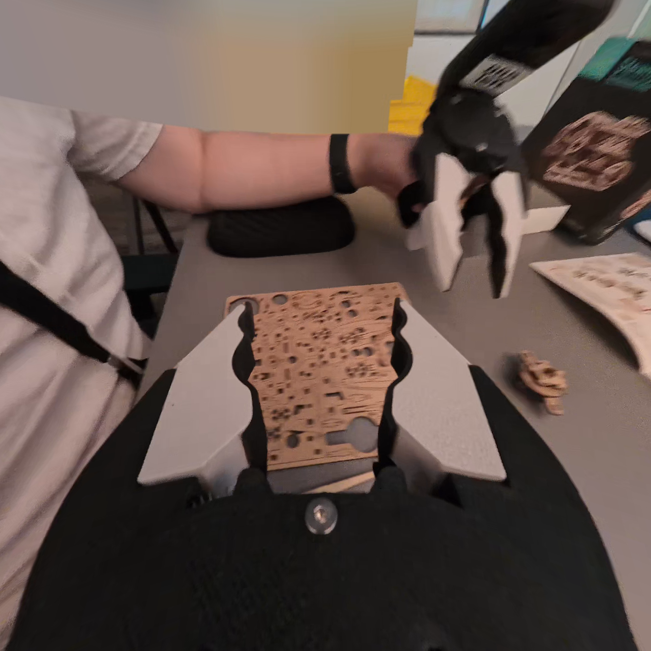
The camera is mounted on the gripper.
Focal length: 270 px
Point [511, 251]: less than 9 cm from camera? No
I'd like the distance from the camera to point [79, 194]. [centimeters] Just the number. 22.1
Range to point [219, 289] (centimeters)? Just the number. 28.7
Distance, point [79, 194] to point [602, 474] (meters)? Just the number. 0.433
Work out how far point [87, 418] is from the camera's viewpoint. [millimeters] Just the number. 193
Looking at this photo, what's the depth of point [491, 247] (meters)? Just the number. 0.223
